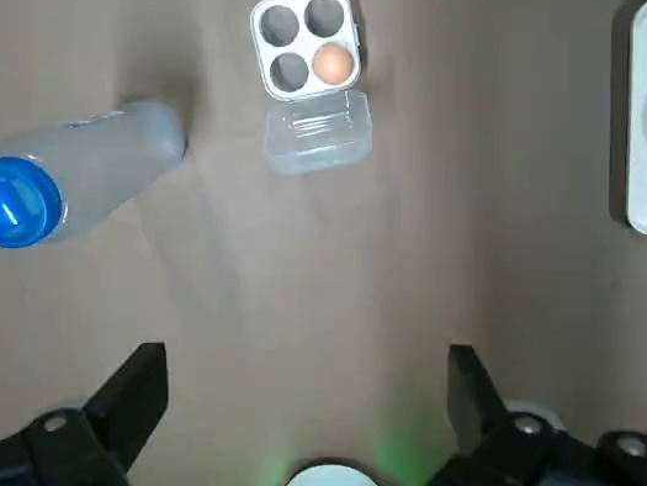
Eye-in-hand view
[request] In the tool frame, where vertically is the bottle compared with the gripper's line of pointing? Give it in inches.
[reply] up: 1.5 inches
[request] Give the two-axis move, ignoring depth, that centers the gripper on the egg box near (297,22). Give it in inches.
[reply] left: 1.5 inches, up: 7.3 inches
[request] How far forward is the bottle, measured from the fingertips along where the gripper points? Give it in inches.
[reply] 7.0 inches
